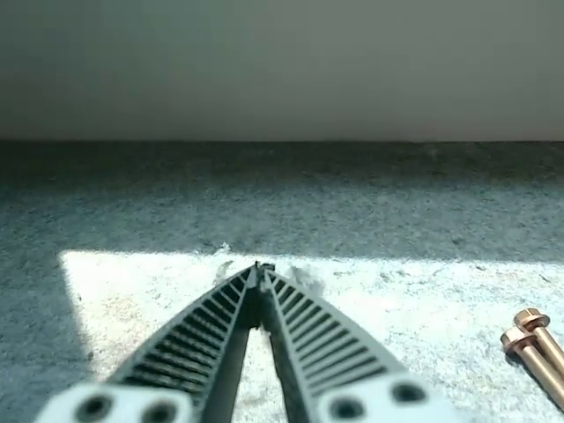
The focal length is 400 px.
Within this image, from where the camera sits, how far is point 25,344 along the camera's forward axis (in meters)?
0.252

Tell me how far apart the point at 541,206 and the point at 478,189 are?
0.052m

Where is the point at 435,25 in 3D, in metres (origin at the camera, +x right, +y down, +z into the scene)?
(0.147, -0.178, 0.382)

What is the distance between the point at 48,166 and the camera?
1.436ft

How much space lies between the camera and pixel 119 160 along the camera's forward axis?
17.37 inches

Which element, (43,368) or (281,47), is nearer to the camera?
(43,368)

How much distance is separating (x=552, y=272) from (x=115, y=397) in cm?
31.1

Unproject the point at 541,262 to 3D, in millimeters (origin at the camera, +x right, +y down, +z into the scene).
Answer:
(192, 37, 296)

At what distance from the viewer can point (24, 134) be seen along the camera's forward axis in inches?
19.36

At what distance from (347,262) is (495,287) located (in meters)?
0.102

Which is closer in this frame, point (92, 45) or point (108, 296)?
point (108, 296)

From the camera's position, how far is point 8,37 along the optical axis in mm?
420

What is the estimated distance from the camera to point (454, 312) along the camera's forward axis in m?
0.261

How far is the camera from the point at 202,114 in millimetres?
457

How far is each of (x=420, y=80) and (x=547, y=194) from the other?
0.164 m

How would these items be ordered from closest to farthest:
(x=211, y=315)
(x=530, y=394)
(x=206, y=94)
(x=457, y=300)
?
1. (x=211, y=315)
2. (x=530, y=394)
3. (x=457, y=300)
4. (x=206, y=94)

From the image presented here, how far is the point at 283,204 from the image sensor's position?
0.364 metres

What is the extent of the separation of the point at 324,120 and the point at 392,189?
0.122 meters

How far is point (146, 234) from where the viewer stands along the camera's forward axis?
0.336 metres

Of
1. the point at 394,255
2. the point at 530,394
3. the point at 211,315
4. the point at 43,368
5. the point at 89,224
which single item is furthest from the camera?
the point at 89,224

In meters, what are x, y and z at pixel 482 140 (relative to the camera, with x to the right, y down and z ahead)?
(0.226, -0.080, 0.449)

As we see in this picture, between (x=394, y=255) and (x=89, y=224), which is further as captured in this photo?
(x=89, y=224)

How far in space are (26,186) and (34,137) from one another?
118 mm
